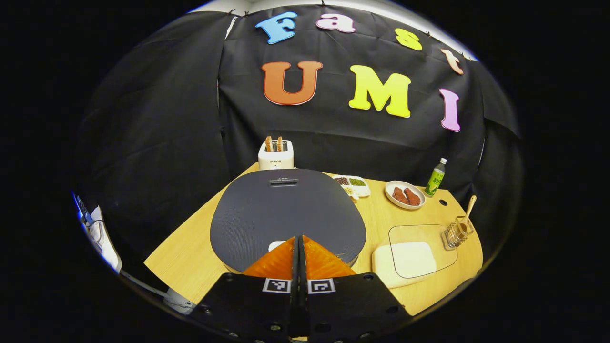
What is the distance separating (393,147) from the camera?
70.0cm

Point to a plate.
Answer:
(405, 194)

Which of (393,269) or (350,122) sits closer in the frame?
(393,269)

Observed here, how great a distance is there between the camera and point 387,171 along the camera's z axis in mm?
767

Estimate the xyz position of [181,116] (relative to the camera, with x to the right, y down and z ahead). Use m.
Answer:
(-0.604, -0.318, 0.515)

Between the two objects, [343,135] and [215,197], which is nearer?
[215,197]

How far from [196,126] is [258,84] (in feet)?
1.36

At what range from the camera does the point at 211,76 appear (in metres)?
0.55

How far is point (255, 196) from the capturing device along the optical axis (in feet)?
0.69

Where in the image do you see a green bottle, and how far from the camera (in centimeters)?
(434, 177), 47.7 centimeters

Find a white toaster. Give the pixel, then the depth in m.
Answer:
[276, 155], 0.516 m

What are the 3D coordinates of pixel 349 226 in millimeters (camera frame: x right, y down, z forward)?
(54, 71, 166)

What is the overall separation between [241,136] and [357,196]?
2.368ft

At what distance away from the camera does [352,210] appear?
7.49 inches

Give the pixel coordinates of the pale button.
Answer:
[275,245]

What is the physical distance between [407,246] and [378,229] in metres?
0.11

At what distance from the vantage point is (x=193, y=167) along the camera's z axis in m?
0.67

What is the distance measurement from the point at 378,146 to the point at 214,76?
1.01m

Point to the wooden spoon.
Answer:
(470,207)

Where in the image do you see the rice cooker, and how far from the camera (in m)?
(286, 209), 0.190 m

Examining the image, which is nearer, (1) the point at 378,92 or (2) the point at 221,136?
(1) the point at 378,92

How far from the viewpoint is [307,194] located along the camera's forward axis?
22.3 centimetres

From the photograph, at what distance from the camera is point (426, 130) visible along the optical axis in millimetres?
590
